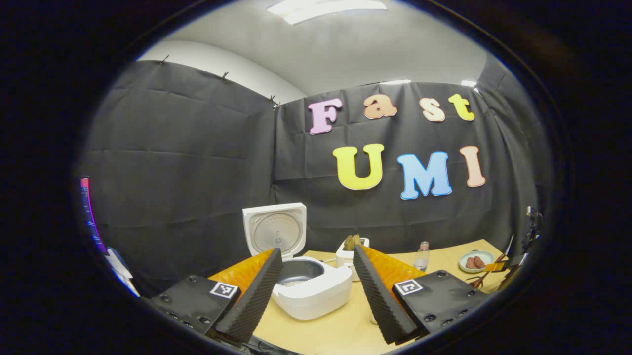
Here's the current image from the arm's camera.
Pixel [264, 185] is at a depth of 46.4 inches.
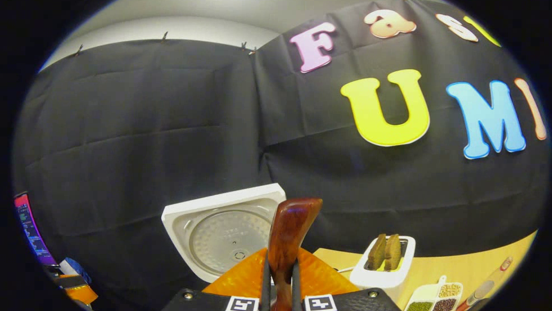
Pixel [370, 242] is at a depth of 25.2 inches.
